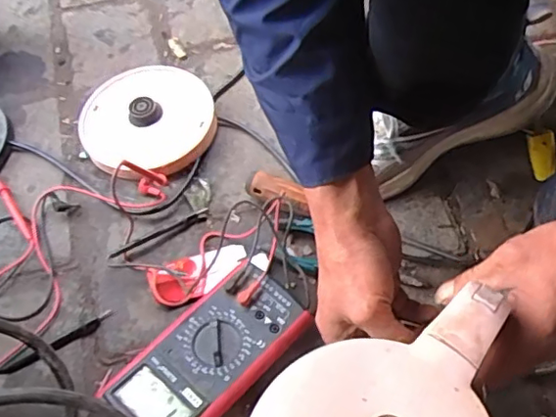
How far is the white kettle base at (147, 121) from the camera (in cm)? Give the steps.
Opposite edges: (77, 122), (217, 122)
Physical size ~ 15.2 cm
Size in pixels = 217 - 77 = 140 px
Focal length ~ 580 px
Depth = focal length * physical size / size in pixels = 580 * 15.2 / 140 = 63.0 cm
